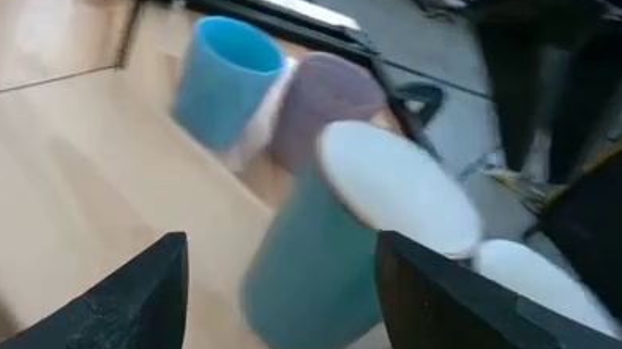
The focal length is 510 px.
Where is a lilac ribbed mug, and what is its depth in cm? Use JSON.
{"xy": [332, 93], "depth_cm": 49.9}
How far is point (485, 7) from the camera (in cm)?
22.9
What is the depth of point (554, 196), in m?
2.493
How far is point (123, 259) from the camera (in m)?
0.309
